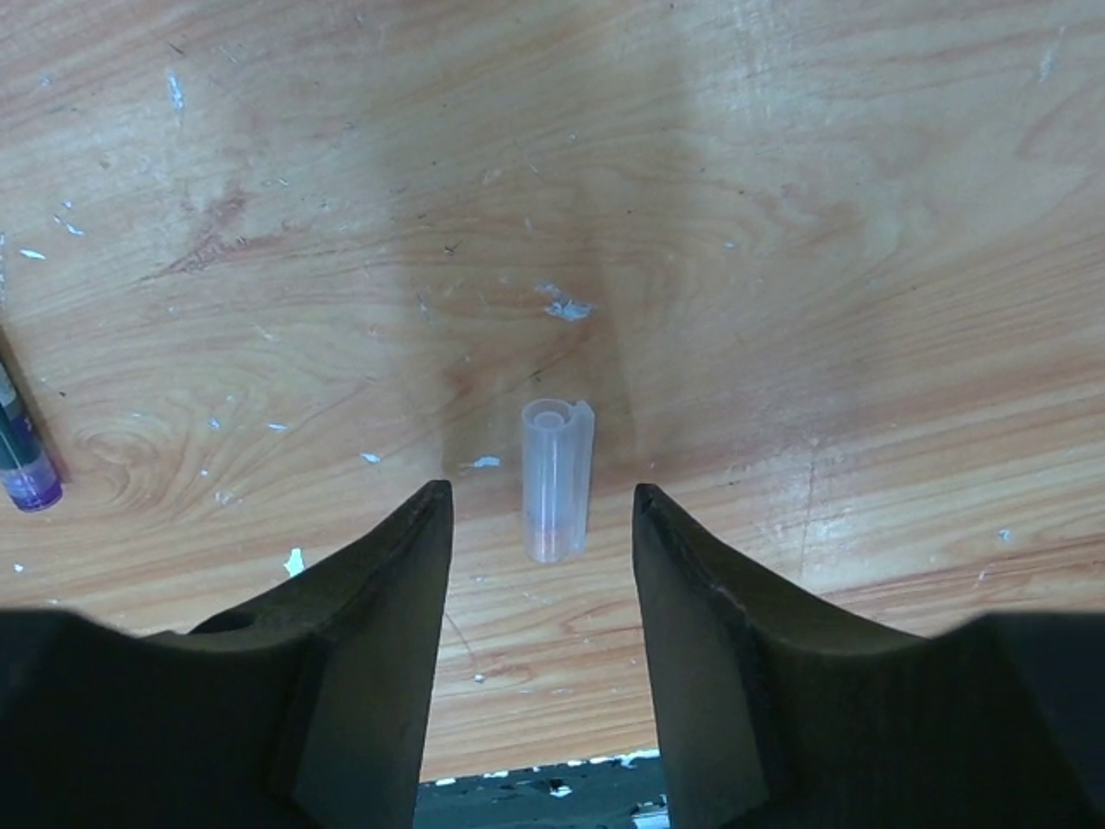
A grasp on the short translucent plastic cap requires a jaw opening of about 15 millimeters.
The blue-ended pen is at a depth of 149 millimeters.
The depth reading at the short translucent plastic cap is 140 millimeters.
